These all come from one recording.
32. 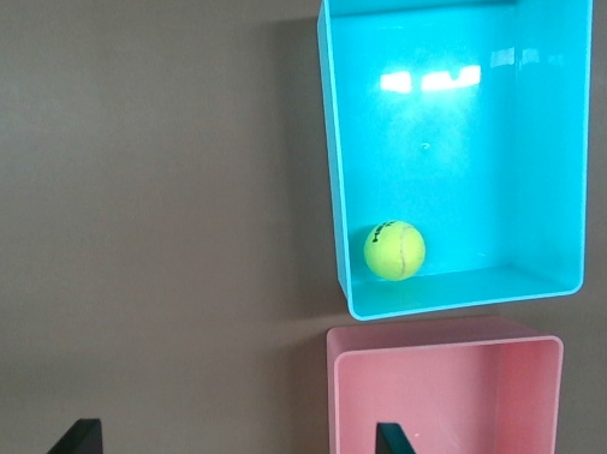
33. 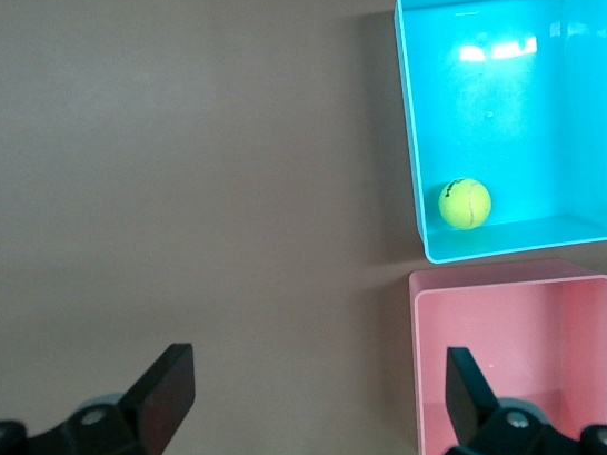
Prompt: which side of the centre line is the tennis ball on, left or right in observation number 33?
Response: right

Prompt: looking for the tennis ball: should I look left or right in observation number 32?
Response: right

